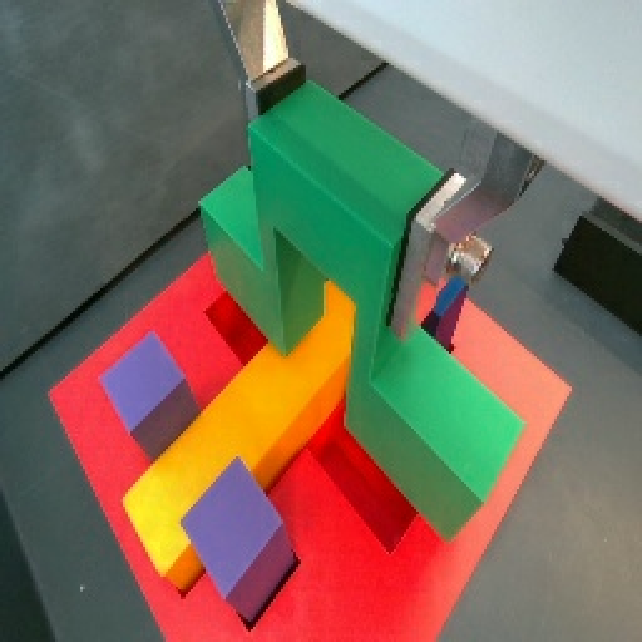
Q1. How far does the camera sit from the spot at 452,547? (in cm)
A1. 19.8 cm

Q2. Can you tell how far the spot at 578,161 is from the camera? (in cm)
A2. 6.1 cm

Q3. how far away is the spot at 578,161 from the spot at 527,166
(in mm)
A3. 25 mm

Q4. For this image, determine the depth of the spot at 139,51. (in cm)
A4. 35.3 cm

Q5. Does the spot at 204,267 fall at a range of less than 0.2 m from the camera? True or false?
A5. false

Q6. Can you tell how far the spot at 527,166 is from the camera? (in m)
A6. 0.085 m

